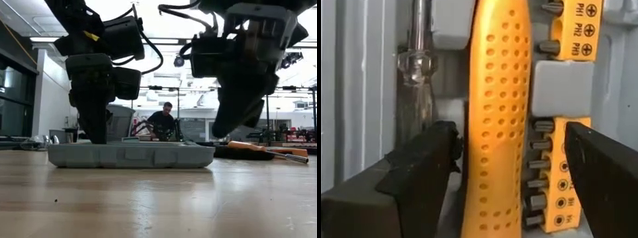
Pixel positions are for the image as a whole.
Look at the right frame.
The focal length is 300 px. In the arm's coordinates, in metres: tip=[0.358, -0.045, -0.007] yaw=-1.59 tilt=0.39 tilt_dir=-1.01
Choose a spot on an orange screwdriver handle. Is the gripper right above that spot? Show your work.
Orange screwdriver handle: at (498, 98)
Spot straight below the gripper: (510, 133)
Gap right in the image ≈ -0.007 m
Gap up in the image ≈ 0.015 m
Image right, in the arm's axes = (cos(yaw), sin(yaw)) = (cos(-1.59), sin(-1.59)) = (-0.019, -1.000)
Image up, in the arm's axes = (-sin(yaw), cos(yaw)) = (1.000, -0.019)
Move = gap right × image right + gap up × image up = -0.007 × (-0.019, -1.000) + 0.015 × (1.000, -0.019) = (0.015, 0.007) m
New position = tip + move = (0.358, -0.045) + (0.015, 0.007) = (0.373, -0.038) m
Length of the move = √(0.015² + 0.007²) = 0.017 m
Lined up (within 0.02 m)? 0.017 < 0.02, so yes
